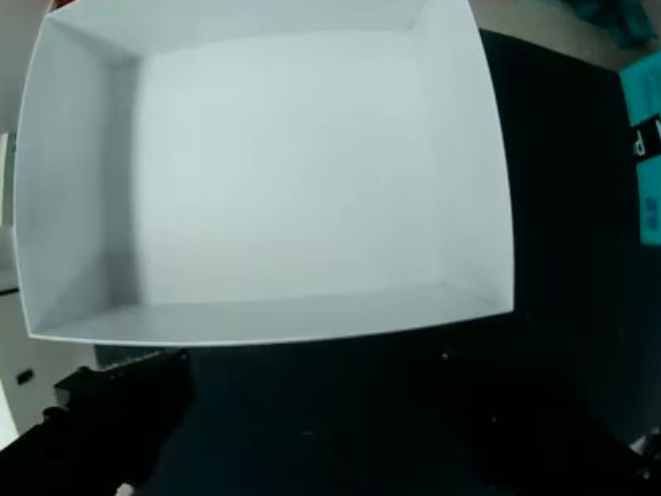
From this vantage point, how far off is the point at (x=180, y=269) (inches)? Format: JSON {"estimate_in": 13.3}
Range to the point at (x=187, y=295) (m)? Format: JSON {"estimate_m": 0.339}
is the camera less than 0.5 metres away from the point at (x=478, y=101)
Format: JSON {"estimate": true}
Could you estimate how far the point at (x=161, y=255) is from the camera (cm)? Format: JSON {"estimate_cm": 33.5}
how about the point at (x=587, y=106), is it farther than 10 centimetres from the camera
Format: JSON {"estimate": true}
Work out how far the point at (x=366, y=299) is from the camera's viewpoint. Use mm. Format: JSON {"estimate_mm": 312}
